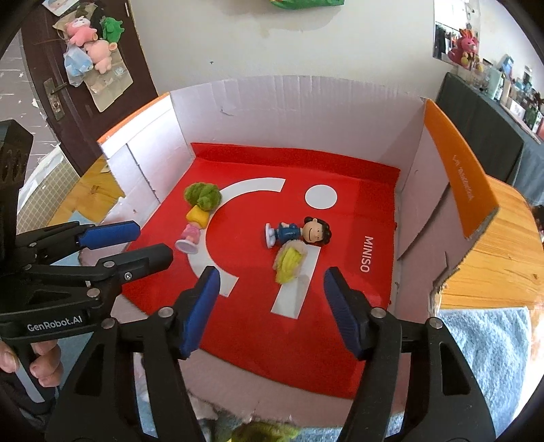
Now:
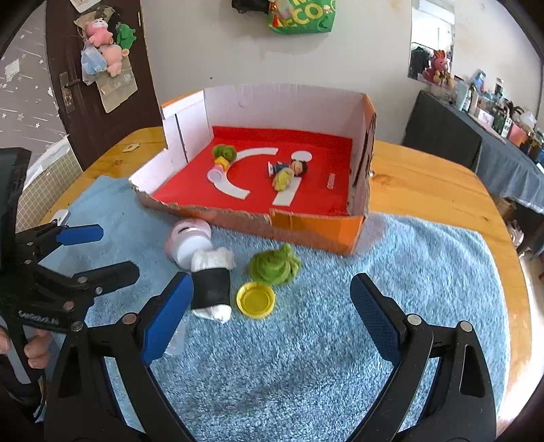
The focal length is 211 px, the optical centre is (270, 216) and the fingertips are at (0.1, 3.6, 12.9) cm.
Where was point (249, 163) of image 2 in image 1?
[240, 208]
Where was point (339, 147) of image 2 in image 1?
[379, 179]
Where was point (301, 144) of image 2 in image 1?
[319, 172]
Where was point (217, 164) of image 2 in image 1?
[190, 223]
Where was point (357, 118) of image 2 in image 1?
[412, 138]
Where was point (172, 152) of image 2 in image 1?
[133, 198]
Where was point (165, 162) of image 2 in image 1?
[125, 215]
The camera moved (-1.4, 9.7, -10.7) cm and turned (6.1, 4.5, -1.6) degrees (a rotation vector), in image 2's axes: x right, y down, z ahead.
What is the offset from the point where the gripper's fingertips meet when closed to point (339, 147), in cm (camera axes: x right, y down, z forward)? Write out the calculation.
Match in image 1: (379, 179)
Lens distortion: too large to triangulate
Depth by eye ≈ 31.4 cm
Right of the camera ≈ 11.2 cm
Down from the camera ≈ -11.3 cm
Offset = (right, down, depth) - fingertips = (11.2, -11.3, 31.4) - (0.1, 3.6, 12.9) = (11.1, -14.9, 18.5) cm
Between the fingers? no
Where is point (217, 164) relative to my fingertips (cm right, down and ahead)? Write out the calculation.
Match in image 1: (190, 223)
Lens distortion: small
With the camera's turn undone = (190, 223) rotated by (-6.1, -4.5, 1.6) degrees = (169, 244)
Shift in y = 244 - 164 = 80 px
Pixels from centre = 244 - 216 = 28 px
Depth = (focal length × move down - pixels from centre × move ahead) / shift = (211 × 9.7 - 28 × (-10.7)) / 80 = (2046.7 - (-299.6)) / 80 = 2346.3 / 80 = 29.3 cm
Right of the camera ≈ -7.8 cm
Down from the camera ≈ -7.6 cm
Offset = (right, down, depth) - fingertips = (-7.8, -7.6, 29.3) - (0.1, 3.6, 12.9) = (-7.9, -11.2, 16.4) cm
Between the fingers? no
